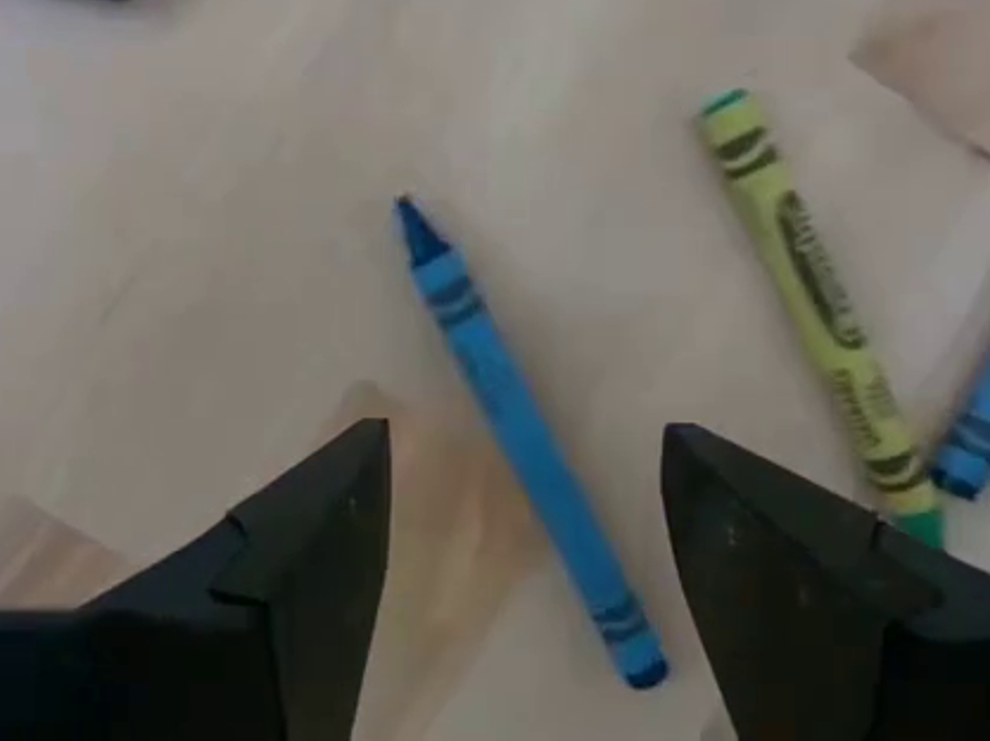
- With y growing downward, would a filter keeping objects whose y is smaller than the y of the yellow-green crayon at (730, 122) keep the blue crayon at (440, 274)?
- No.
- If the yellow-green crayon at (730, 122) started tipping sideways toward the blue crayon at (440, 274), which side of the yellow-green crayon at (730, 122), right or left as the camera sees it, would need a brace?
- Left.
- Dragging a cursor across the photo from the left edge to the right edge, which would it pass first, the yellow-green crayon at (730, 122) or the blue crayon at (440, 274)?
- The blue crayon.
